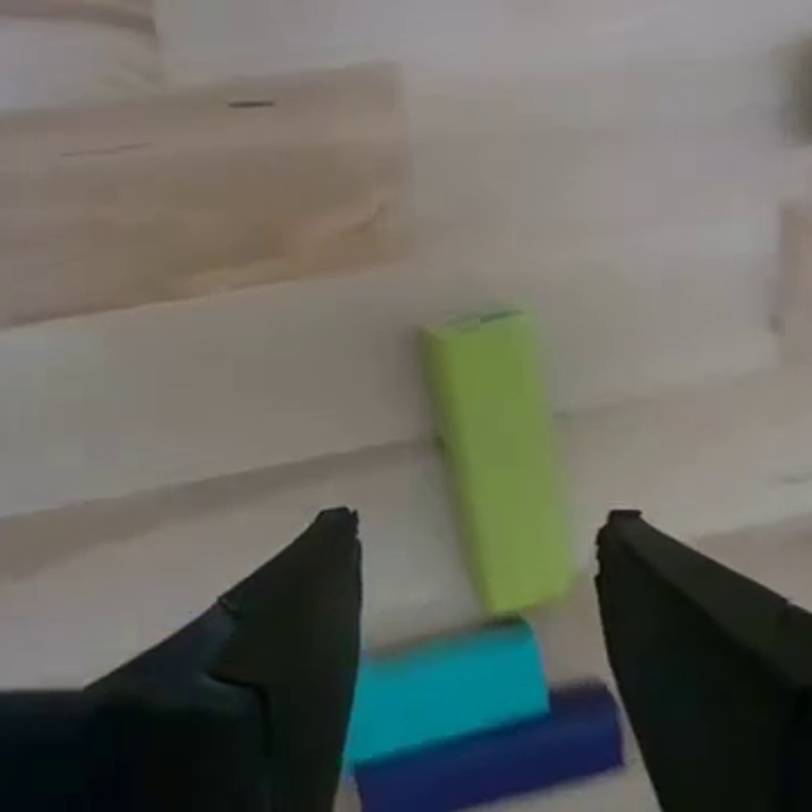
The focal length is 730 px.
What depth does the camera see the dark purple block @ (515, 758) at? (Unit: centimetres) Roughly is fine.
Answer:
Somewhere near 20 cm.
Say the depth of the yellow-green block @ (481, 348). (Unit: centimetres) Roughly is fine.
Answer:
Close to 17 cm.
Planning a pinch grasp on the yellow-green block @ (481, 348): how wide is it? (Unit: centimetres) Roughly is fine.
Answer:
I'd say 3 cm.
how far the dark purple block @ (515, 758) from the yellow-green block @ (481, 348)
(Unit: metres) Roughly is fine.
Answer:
Around 0.12 m, point to point.
